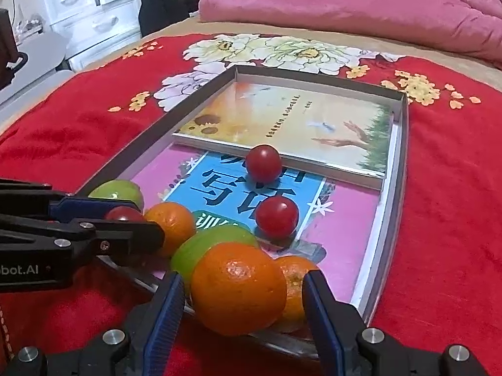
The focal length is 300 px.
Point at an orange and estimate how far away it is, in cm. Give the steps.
Location: (239, 287)
Opposite edges: (190, 289), (285, 289)
Size in the image = 285 - 190 = 95 px
True size ≈ 3.9 cm
Depth = focal length · true size / size in the image = 300 · 3.9 / 95 = 12.3 cm
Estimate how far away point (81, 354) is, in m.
0.066
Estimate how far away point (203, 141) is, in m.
0.280
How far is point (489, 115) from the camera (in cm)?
27.5
